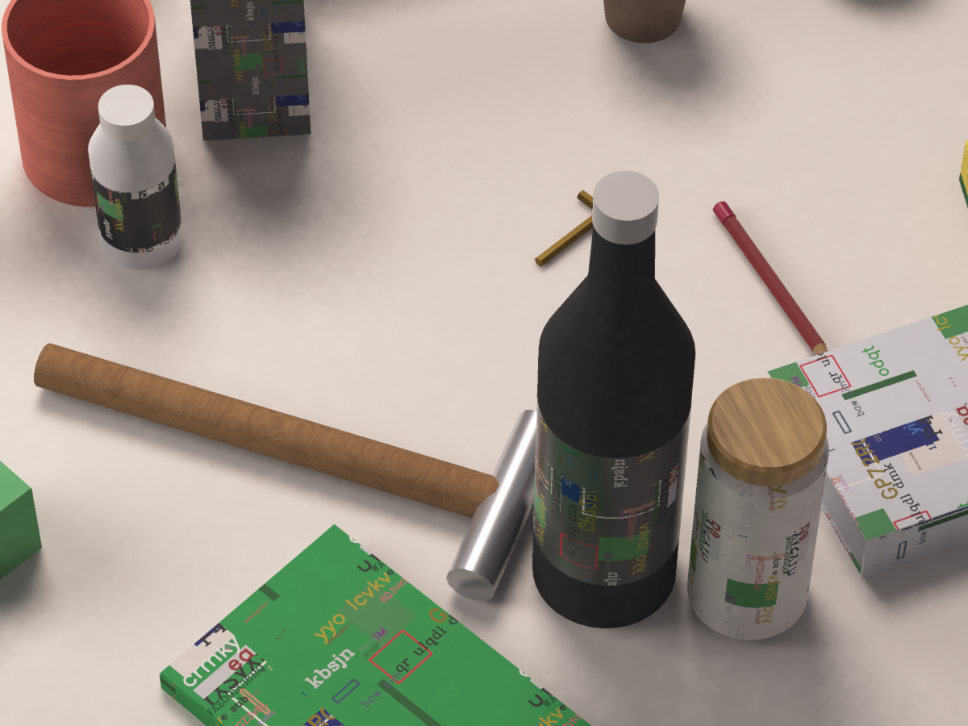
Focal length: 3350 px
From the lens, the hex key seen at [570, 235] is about 1.9 m away.
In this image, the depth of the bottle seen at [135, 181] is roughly 1.8 m.
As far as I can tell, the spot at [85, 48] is 1.9 m from the camera.
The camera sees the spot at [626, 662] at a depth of 1.7 m.
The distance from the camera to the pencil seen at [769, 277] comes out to 1.9 m.
